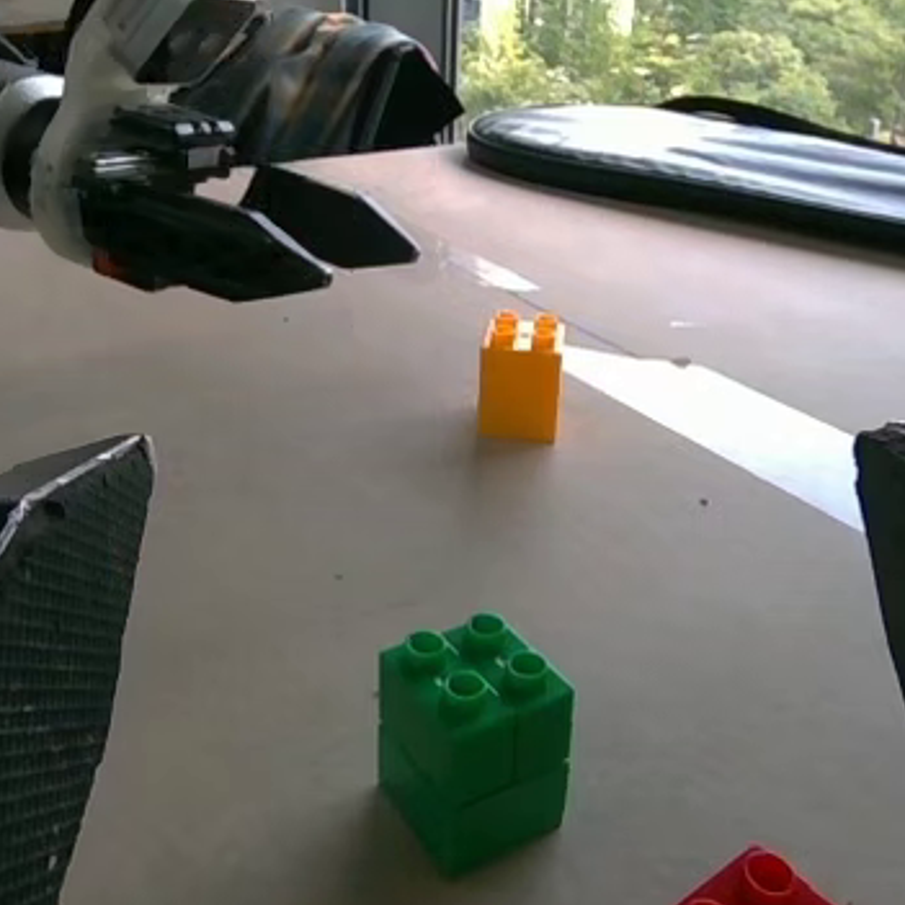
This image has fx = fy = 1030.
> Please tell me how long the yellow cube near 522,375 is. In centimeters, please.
4.7
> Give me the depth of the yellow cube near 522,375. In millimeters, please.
388
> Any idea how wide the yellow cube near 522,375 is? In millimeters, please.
30
